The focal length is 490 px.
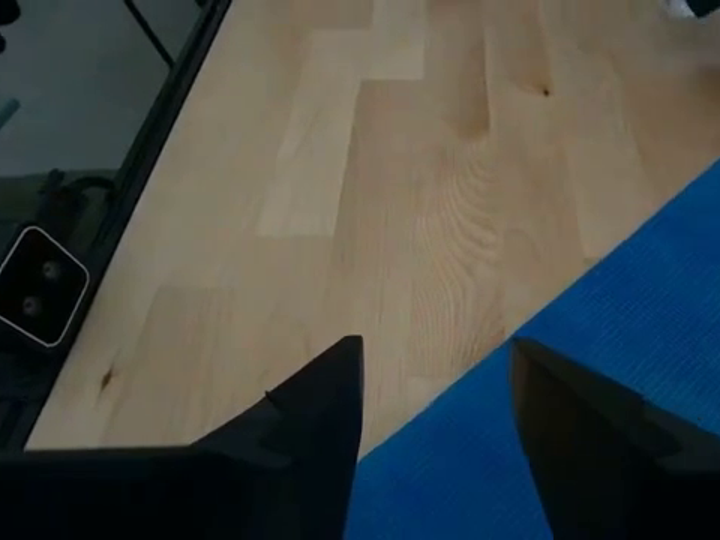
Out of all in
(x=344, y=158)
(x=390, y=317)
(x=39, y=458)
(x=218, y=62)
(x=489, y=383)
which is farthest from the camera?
(x=218, y=62)

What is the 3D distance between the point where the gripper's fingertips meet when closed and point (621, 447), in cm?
5.0

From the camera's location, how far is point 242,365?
22.5 centimetres

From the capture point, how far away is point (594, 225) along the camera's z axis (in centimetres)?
25.0

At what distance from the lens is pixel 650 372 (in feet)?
0.666

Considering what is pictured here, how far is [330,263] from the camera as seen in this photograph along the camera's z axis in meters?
0.253

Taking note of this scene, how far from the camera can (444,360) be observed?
217 millimetres

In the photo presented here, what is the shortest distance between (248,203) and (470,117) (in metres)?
0.147

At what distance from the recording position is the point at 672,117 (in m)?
0.291

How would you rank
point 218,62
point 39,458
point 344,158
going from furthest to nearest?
point 218,62 → point 344,158 → point 39,458

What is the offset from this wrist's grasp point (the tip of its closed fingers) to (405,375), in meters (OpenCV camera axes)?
(0.003, 0.027, 0.106)

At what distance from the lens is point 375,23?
0.375 metres

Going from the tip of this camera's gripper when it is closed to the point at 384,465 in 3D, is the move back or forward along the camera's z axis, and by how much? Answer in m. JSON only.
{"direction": "forward", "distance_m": 0.085}

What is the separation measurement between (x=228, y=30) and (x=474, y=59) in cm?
19.2

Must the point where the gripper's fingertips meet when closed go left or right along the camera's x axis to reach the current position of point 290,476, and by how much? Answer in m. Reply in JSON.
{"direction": "left", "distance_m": 0.025}

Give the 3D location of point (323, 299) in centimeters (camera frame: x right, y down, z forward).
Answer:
(-1.8, 1.4, 24.1)

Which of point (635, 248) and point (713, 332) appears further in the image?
point (635, 248)

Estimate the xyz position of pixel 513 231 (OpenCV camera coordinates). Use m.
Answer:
(0.081, -0.020, 0.253)

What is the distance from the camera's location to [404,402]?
208mm

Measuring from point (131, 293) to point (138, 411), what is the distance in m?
0.065

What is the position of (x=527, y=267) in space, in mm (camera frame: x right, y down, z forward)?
(84, -1, 240)

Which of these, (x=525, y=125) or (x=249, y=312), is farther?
(x=525, y=125)

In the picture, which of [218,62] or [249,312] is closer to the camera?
[249,312]

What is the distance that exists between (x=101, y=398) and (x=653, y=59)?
389mm

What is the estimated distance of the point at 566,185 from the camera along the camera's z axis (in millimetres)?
268

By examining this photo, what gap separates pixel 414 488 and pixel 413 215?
0.138m

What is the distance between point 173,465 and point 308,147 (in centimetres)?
28.2
